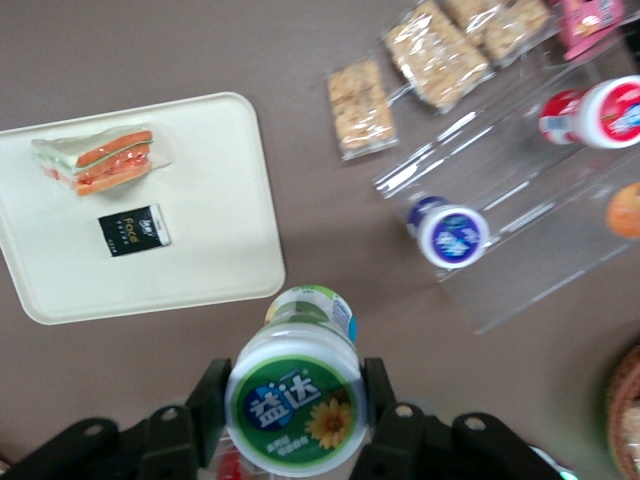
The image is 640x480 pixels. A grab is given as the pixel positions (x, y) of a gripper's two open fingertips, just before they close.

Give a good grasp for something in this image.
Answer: [[324, 115], [395, 98]]

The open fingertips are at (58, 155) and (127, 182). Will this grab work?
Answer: No

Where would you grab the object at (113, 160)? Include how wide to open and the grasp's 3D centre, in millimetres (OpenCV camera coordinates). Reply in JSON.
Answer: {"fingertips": [[61, 130], [73, 199]], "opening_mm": 76, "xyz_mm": [-288, -84, 427]}

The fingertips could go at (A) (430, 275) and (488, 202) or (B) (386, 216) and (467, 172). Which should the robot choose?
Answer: A

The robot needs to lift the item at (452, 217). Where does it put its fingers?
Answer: [[416, 261], [473, 198]]

